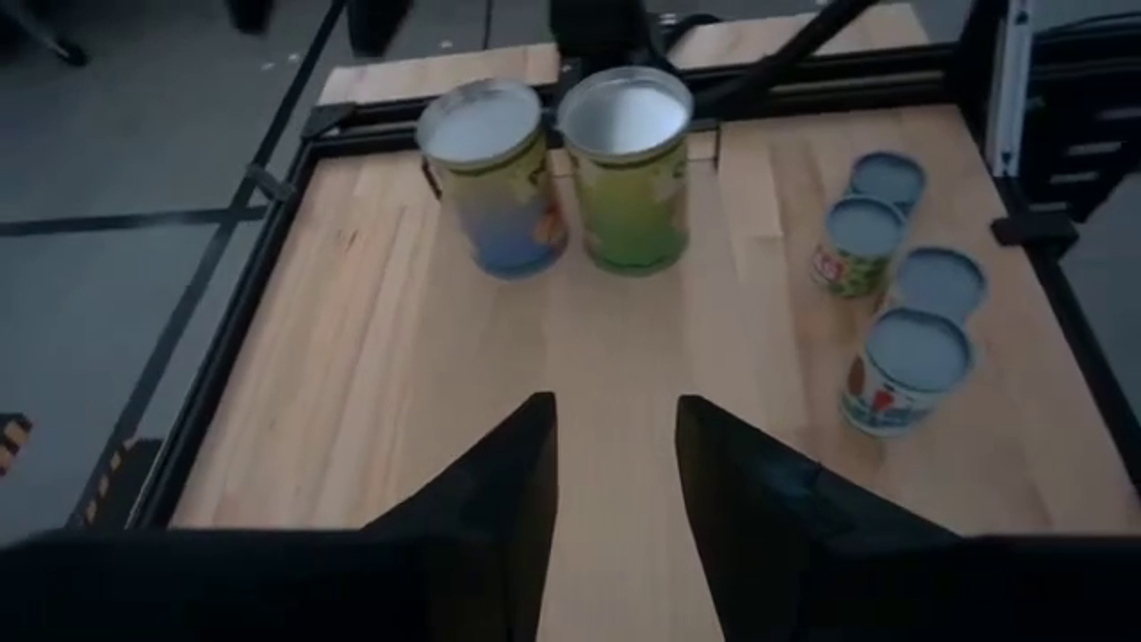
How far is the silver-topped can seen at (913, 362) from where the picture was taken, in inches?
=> It's roughly 14.6 inches from the lens.
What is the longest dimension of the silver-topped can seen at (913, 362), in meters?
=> About 0.095 meters.
